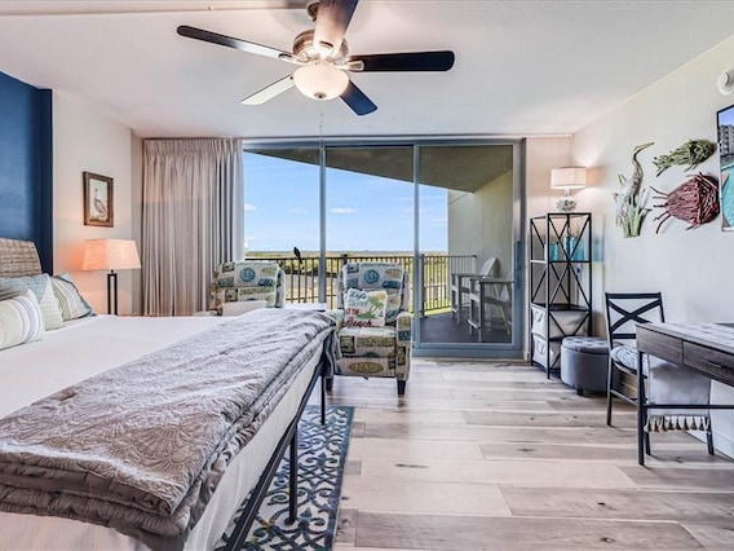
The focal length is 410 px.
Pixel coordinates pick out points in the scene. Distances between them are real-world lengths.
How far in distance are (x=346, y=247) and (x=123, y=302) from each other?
2.56 metres

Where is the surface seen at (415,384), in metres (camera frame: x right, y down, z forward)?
(0.45, 1.02, 3.82)

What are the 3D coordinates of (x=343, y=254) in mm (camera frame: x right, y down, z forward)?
(-300, -265, 5041)

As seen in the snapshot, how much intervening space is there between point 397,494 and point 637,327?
5.99 ft

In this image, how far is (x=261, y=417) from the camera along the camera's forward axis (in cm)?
117

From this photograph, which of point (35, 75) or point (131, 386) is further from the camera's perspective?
point (35, 75)

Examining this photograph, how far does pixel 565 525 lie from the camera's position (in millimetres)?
1870

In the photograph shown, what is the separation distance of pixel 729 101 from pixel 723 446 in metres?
2.14

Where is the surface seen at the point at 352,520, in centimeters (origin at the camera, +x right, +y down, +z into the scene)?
(-7, 113, 188)

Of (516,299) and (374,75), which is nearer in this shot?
(374,75)

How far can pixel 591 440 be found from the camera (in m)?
2.71

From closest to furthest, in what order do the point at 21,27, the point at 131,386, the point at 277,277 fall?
the point at 131,386 → the point at 21,27 → the point at 277,277

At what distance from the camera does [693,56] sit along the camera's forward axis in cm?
281

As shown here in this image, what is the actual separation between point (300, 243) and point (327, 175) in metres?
0.89

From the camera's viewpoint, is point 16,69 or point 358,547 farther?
point 16,69

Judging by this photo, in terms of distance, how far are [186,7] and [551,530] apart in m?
3.18

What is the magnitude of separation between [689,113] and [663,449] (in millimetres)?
2290

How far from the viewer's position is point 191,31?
1.98 meters

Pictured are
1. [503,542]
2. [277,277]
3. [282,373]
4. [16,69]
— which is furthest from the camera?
[277,277]

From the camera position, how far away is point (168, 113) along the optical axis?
384 cm

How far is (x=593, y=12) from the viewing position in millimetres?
2281

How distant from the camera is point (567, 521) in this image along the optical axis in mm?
1897

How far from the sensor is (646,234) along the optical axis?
11.0ft
